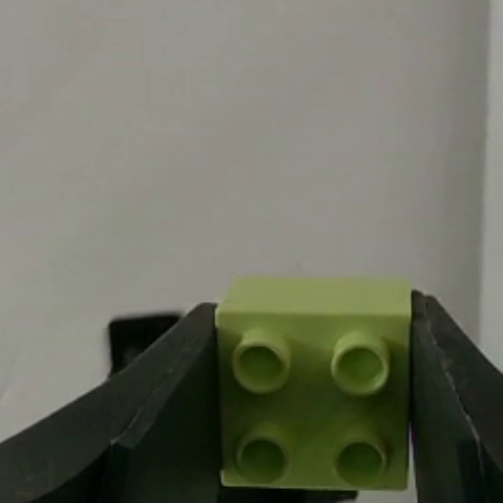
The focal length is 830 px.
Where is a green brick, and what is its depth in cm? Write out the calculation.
Location: (314, 349)
Endpoints: (314, 278), (314, 487)
Size in pixels = 487 - 278 = 209 px
Real size ≈ 3.4 cm
Depth = focal length × real size / size in pixels = 830 × 3.4 / 209 = 13.5 cm
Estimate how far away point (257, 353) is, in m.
0.129
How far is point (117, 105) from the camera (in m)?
0.803
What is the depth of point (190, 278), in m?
0.803
